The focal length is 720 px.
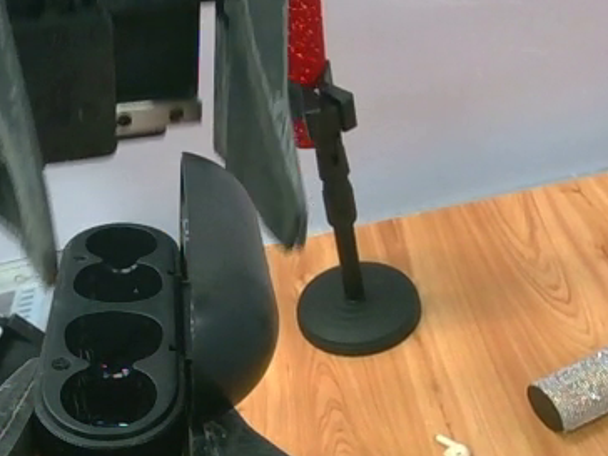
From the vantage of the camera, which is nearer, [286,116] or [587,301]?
[286,116]

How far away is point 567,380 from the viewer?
549 millimetres

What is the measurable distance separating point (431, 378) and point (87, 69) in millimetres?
450

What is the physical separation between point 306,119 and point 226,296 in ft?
1.431

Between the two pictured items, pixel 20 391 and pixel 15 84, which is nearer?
pixel 20 391

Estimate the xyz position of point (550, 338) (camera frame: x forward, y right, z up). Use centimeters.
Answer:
(62.8, 19.3, -9.1)

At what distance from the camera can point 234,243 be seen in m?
0.128

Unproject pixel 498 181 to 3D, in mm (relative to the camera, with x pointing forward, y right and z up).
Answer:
(844, 202, 48)

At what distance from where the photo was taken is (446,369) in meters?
0.617

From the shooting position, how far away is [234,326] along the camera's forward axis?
119 millimetres

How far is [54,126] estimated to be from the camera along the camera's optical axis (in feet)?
0.777

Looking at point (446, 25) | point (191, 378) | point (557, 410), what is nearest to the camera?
point (191, 378)

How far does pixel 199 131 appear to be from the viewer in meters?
0.766

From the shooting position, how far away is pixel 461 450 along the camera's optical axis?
54.8cm

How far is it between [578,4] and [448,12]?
11.5 cm

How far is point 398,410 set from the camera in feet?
1.940

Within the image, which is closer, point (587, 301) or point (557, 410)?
point (557, 410)

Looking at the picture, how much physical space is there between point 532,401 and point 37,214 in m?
0.473

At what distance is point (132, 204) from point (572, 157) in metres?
0.472

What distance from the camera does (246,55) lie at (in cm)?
21.7

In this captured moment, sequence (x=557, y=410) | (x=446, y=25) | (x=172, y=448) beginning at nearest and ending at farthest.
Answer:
(x=172, y=448) < (x=557, y=410) < (x=446, y=25)

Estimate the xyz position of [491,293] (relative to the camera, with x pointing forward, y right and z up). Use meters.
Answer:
(0.678, 0.160, -0.059)

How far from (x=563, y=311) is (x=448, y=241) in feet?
0.433
